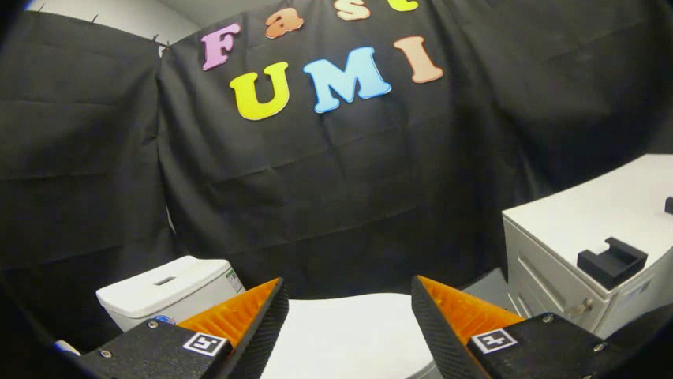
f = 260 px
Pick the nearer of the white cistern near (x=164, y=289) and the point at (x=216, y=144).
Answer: It's the white cistern near (x=164, y=289).
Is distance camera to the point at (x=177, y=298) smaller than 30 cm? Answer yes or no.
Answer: No.
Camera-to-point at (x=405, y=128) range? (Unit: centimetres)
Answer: It's about 110.7 cm away.
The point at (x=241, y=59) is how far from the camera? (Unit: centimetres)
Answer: The camera is 115.6 cm from the point at (x=241, y=59).
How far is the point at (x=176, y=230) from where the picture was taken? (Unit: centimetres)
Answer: Close to 117.4 cm.
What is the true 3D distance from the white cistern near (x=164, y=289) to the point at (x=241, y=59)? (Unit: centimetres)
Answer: I get 127.5 cm.
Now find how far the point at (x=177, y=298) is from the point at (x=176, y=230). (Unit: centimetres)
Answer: Around 93.3 cm.
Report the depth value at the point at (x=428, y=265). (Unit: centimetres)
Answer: 116.2 cm, roughly.
